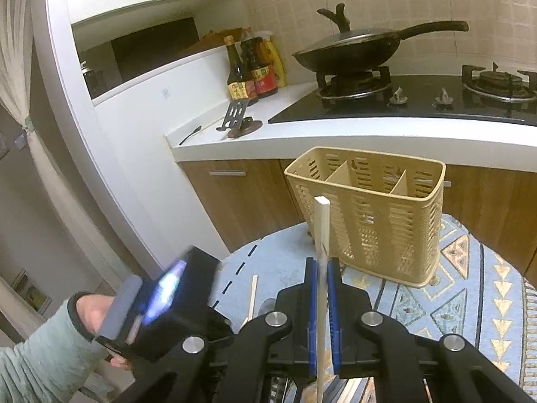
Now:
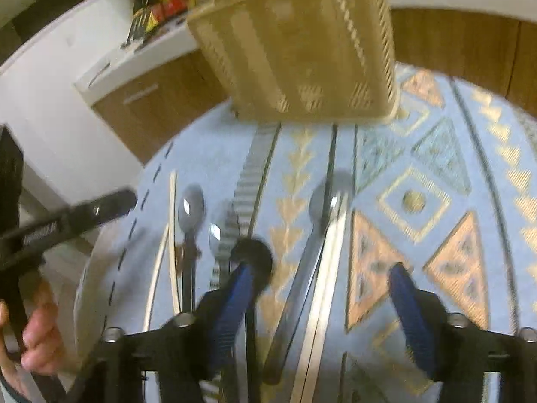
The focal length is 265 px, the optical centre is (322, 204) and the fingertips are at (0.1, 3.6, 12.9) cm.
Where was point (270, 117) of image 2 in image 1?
[338, 257]
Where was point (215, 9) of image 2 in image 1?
[310, 181]
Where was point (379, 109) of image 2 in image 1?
[417, 278]
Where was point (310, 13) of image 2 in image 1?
[382, 214]
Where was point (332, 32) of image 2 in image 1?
[395, 229]
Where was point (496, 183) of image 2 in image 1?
[481, 348]
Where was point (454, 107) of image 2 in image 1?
[475, 279]
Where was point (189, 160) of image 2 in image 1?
[268, 268]
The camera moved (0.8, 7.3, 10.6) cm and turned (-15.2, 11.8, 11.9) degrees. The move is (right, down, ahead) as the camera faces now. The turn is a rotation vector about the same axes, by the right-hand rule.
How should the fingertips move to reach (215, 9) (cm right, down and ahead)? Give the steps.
Match in image 1: (310, 181)
Lens distortion: too large to triangulate
Depth by eye ≈ 16.5 cm
Right of the camera ≈ -9.0 cm
Down from the camera ≈ -16.4 cm
Offset = (right, down, depth) − fingertips = (-9.0, -16.4, 16.5) − (0.1, 3.6, 12.9) = (-9.1, -20.0, 3.6) cm
If I closed now, would that point be between the fingertips? no
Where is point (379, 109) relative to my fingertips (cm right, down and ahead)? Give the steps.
Match in image 1: (417, 278)
Lens distortion: too large to triangulate
Depth by eye ≈ 22.7 cm
Right of the camera ≈ 5.2 cm
Down from the camera ≈ -8.6 cm
Offset = (right, down, depth) − fingertips = (5.2, -8.6, 22.7) − (0.1, 3.6, 12.9) = (5.1, -12.2, 9.8) cm
If I closed now, would that point be between the fingertips? no
